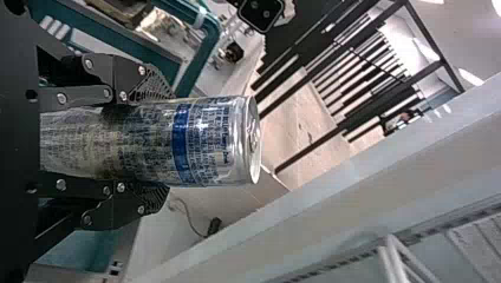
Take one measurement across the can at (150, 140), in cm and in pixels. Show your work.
Real size: about 4.4 cm
Endpoints: (150, 105), (150, 181)
Apparent size = 181 - 105 = 76 px
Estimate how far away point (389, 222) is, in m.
0.251
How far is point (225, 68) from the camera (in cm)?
312.5
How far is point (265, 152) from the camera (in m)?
1.329
